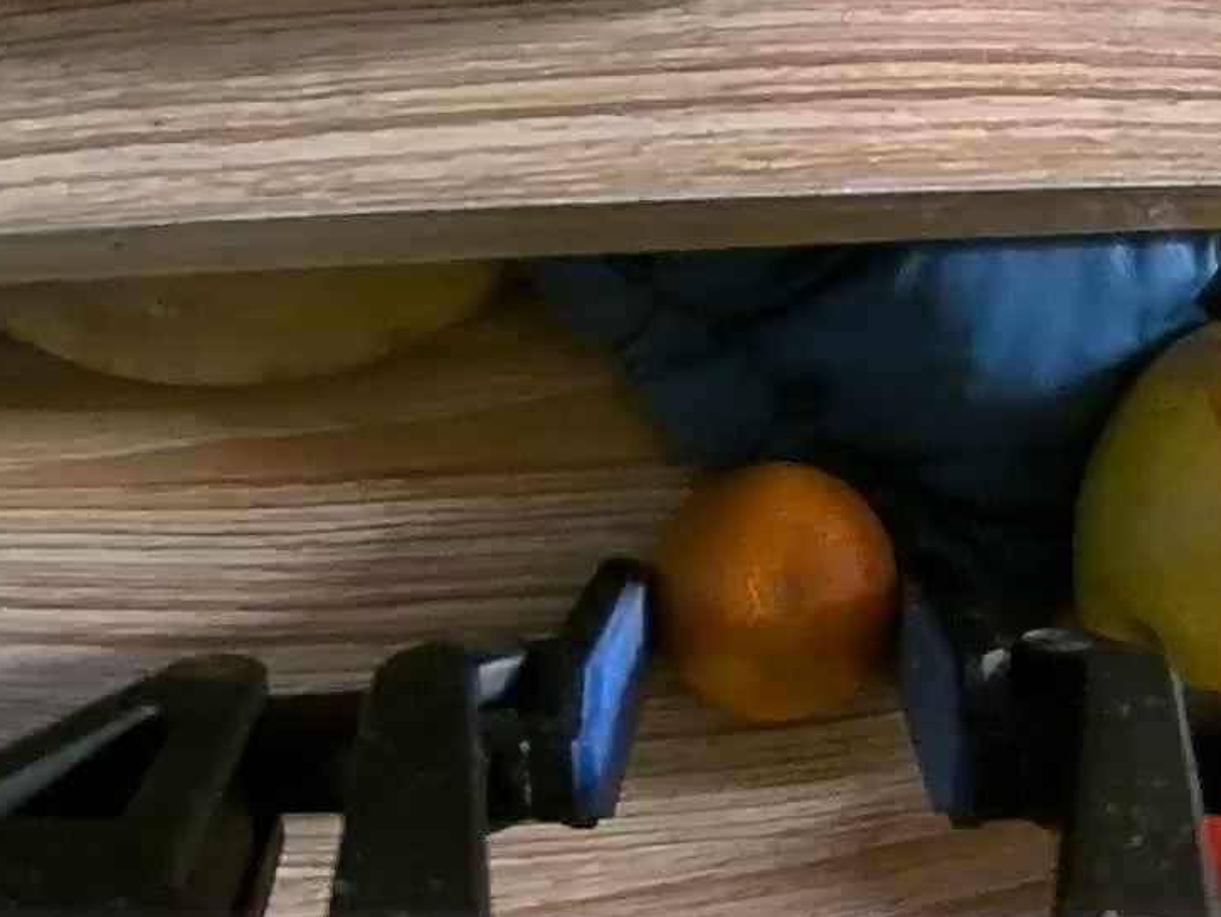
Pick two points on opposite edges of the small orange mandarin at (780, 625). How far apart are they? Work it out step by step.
True size ~ 3.2 cm
Edges: (764, 463), (791, 722)
Size in the image = sqrt((791 - 764)**2 + (722 - 463)**2) = 260 px
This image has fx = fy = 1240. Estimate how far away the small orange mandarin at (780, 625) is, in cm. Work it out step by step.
Depth = focal length * true size / size in the image = 1240 * 3.2 / 260 = 15.3 cm
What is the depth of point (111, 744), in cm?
7.7
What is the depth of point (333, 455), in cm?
16.6
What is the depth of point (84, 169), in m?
0.111
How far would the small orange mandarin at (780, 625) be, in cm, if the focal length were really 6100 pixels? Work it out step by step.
Depth = focal length * true size / size in the image = 6100 * 3.2 / 260 = 75.1 cm
